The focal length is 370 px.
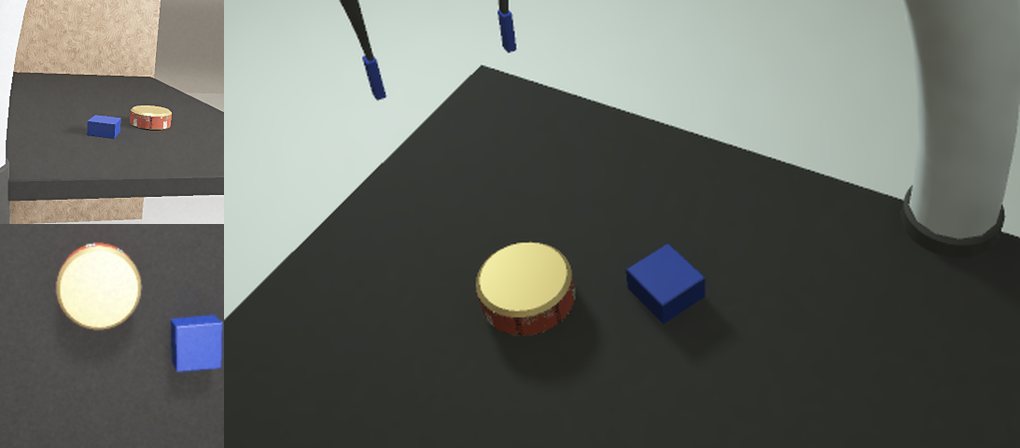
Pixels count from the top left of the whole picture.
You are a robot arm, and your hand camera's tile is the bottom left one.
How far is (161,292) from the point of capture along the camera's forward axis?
40.7 centimetres

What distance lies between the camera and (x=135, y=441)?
47.2 centimetres

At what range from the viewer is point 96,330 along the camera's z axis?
1.372 feet

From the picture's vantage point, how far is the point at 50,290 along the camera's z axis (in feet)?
1.309

